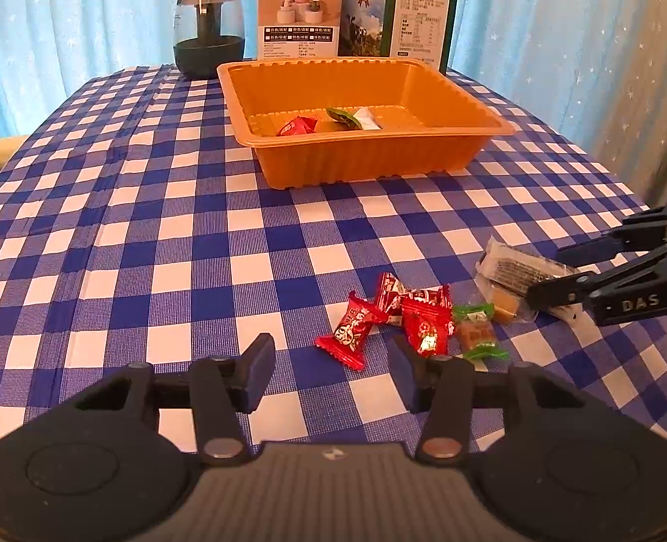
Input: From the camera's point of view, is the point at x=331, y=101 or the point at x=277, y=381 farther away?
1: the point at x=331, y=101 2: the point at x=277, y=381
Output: 1
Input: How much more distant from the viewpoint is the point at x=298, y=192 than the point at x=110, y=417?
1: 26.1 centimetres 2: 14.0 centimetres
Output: 1
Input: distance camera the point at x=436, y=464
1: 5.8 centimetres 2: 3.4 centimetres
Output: 1
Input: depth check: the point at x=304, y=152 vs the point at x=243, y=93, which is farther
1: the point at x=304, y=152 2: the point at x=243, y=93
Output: 2
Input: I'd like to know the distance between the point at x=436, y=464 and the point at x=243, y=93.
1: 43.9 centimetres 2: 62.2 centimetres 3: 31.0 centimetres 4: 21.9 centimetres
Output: 1
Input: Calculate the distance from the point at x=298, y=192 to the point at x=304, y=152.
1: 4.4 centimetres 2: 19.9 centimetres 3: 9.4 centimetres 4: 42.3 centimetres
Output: 1
